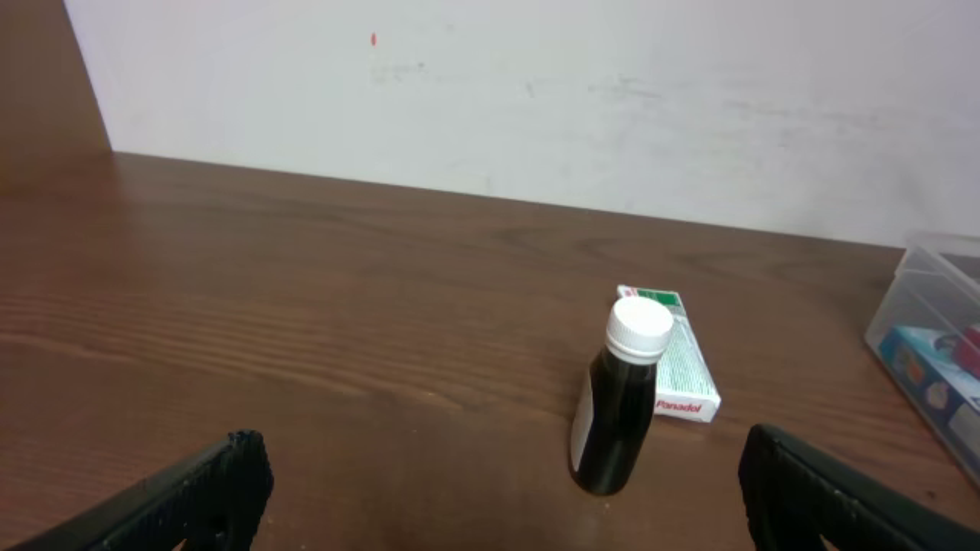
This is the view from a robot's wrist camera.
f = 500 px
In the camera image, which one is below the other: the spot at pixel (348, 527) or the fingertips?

the spot at pixel (348, 527)

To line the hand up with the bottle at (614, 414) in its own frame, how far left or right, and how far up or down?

6.0 cm right / 9.8 cm down

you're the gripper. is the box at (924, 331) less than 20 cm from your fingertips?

no

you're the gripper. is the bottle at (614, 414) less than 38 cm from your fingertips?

yes

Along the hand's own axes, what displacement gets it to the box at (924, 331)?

32.1 cm right / 12.6 cm down / 24.2 cm forward

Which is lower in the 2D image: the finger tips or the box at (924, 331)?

the finger tips

